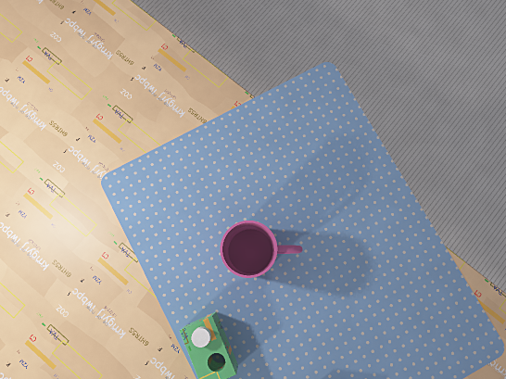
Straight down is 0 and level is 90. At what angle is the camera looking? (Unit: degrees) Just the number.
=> 12
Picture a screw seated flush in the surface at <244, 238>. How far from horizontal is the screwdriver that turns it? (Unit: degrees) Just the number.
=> 90
